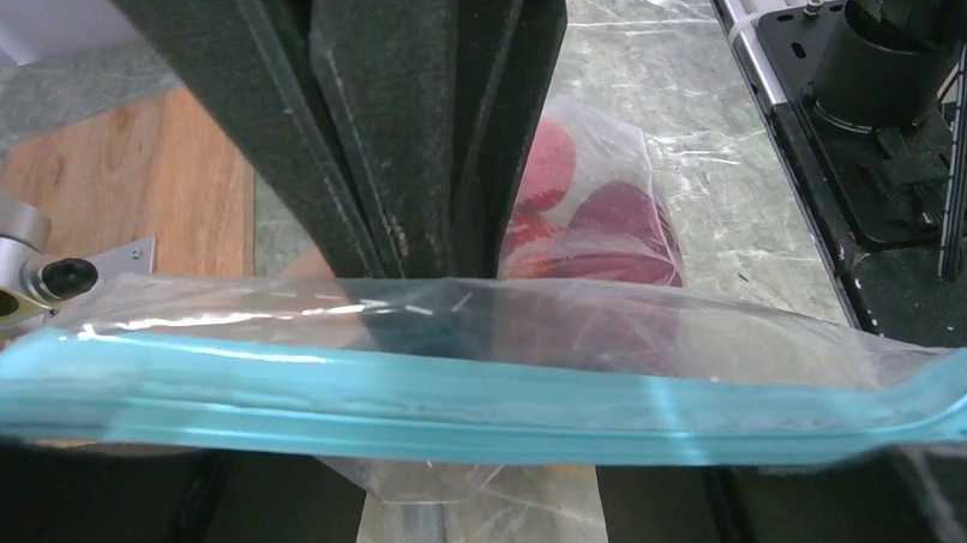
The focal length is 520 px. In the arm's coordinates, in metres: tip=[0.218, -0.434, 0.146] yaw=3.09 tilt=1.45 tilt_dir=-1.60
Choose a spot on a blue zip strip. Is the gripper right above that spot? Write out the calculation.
Blue zip strip: pixel (139, 387)
Where the gripper would land: (547, 452)
Gap right in the picture ≈ -0.012 m
Gap up in the picture ≈ -0.047 m, after correcting for the viewing angle (in raw pixels, the point is above the landing spot)
Picture right, in the arm's axes = (cos(yaw), sin(yaw)) = (cos(3.09), sin(3.09)) = (-0.999, 0.052)
Picture up, in the arm's axes = (-sin(yaw), cos(yaw)) = (-0.052, -0.999)
Move = gap right × picture right + gap up × picture up = -0.012 × (-0.999, 0.052) + (-0.047) × (-0.052, -0.999) = (0.014, 0.046) m
Goal = tip + move = (0.218, -0.434) + (0.014, 0.046) = (0.232, -0.388) m
Length of the move = √(0.014² + 0.046²) = 0.048 m
Lined up (within 0.02 m)? 0.048 ≥ 0.02, so no
